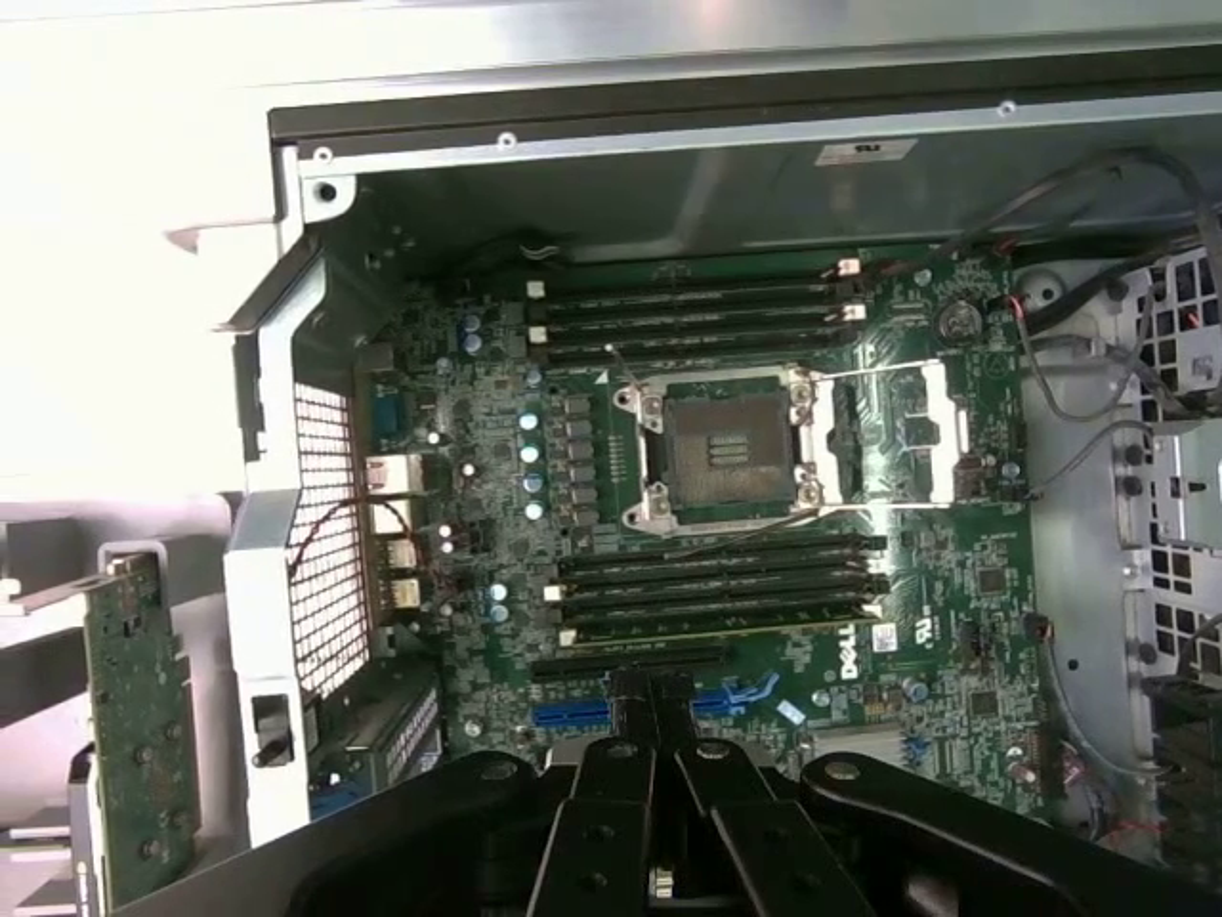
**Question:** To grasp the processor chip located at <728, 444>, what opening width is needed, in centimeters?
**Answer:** 6 cm.

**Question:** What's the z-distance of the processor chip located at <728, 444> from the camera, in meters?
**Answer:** 0.35 m.

